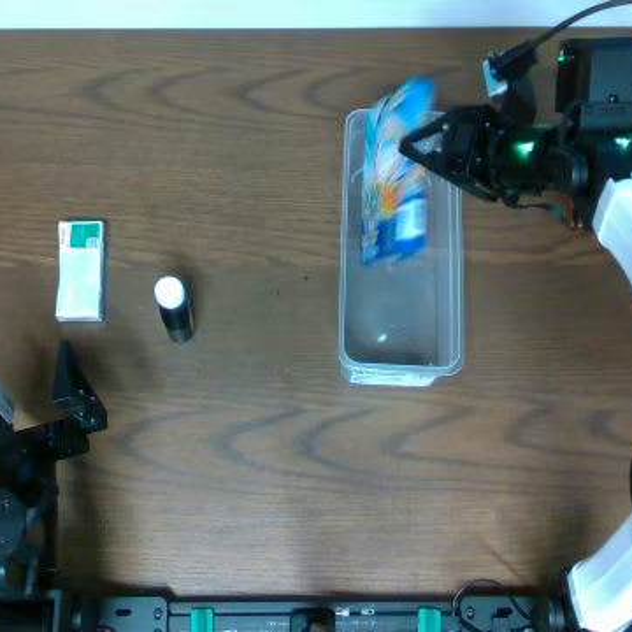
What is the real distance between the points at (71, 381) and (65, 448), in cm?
6.4
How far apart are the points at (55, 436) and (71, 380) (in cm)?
5.0
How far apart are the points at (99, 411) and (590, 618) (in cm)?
45.3
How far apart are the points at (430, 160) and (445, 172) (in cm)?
2.6
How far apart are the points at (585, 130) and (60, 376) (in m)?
0.49
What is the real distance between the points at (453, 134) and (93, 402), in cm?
41.1
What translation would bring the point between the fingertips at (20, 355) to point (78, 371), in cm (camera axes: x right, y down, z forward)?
5.8, 1.4, -1.4
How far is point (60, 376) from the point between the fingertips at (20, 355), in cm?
7.3
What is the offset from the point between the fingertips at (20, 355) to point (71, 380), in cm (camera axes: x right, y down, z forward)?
6.2, 1.9, -5.6
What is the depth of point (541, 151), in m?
0.69
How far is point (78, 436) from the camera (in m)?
0.72
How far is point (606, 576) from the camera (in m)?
0.63
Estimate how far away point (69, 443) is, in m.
0.71
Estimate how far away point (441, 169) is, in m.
0.73
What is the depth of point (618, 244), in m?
0.58
